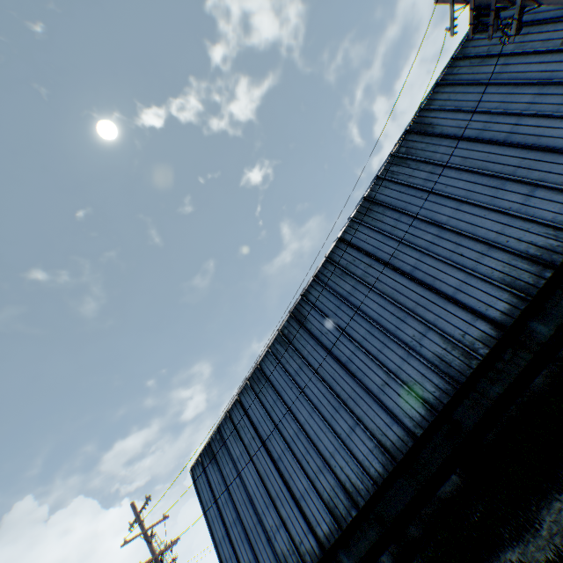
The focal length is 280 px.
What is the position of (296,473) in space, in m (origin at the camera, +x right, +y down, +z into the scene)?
(0.84, 10.48, 15.35)

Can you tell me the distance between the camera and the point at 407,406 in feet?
41.4

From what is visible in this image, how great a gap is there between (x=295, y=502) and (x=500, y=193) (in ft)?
59.4

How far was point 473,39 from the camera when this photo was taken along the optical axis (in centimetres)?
1516

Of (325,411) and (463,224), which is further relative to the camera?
(325,411)

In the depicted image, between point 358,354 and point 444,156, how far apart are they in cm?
1122

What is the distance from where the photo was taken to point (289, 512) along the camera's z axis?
1503 cm

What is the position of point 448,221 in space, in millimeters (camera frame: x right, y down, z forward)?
(8027, -2902, 13555)

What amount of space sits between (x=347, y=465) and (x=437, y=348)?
712 centimetres

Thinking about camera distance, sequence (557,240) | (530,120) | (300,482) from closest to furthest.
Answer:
(557,240), (530,120), (300,482)

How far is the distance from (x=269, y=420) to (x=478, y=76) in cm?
2220

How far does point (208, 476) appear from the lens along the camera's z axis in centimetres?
1977

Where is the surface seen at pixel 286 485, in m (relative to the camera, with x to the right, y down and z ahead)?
(0.27, 11.19, 15.46)

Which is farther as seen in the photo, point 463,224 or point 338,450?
point 338,450

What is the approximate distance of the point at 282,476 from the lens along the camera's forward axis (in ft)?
52.1

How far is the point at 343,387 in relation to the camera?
1487cm

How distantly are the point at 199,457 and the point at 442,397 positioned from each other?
17.7 metres

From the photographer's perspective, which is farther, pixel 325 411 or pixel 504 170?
pixel 325 411

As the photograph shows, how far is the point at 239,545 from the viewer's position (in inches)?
652

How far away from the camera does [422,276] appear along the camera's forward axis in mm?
13664

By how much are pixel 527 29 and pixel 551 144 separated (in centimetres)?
667

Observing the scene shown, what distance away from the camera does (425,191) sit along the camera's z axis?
48.3ft

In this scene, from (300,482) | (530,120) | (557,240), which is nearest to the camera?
(557,240)
